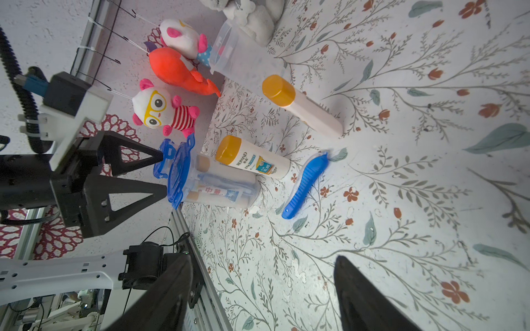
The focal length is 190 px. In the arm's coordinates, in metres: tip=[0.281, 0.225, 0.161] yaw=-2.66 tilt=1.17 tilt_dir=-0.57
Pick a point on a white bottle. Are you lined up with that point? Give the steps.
White bottle: at (278, 90)
Spot straight below the gripper: (381, 265)
Offset right in the picture ≈ -0.011 m
Offset up in the picture ≈ 0.142 m
Picture right, in the arm's axes = (cos(yaw), sin(yaw)) = (cos(-2.66), sin(-2.66)) = (-0.886, -0.463)
Picture up, in the arm's axes = (-sin(yaw), cos(yaw)) = (0.463, -0.886)
Move = offset right × picture right + offset up × picture up = -0.011 × (-0.886, -0.463) + 0.142 × (0.463, -0.886) = (0.075, -0.121) m
Target = tip + move = (0.281, 0.225) + (0.075, -0.121) = (0.356, 0.104) m
Length of the move = √(0.075² + (-0.121)²) = 0.142 m
Lined up (within 0.02 m)? 0.142 ≥ 0.02, so no
